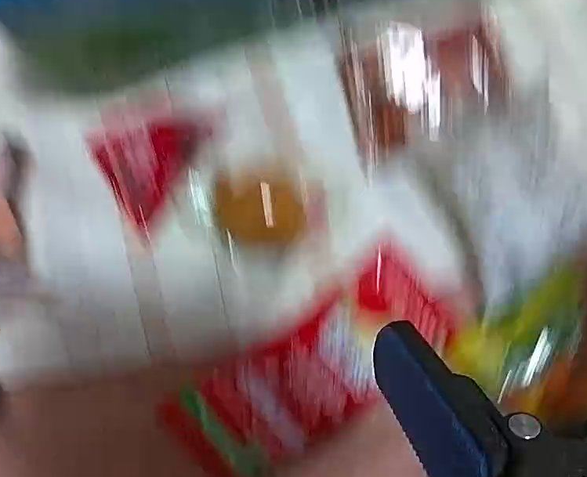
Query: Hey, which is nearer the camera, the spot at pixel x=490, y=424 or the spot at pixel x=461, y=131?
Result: The spot at pixel x=490, y=424
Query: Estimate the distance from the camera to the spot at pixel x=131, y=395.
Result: 7.7 inches
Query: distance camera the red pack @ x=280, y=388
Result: 7.8 inches
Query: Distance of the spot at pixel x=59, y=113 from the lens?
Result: 8.4 inches
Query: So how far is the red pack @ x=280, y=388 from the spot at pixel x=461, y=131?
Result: 5.4 inches
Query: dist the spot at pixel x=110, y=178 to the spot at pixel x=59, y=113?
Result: 1.9 inches
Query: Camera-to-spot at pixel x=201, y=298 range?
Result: 8.0 inches
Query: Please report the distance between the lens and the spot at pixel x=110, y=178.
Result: 8.2 inches
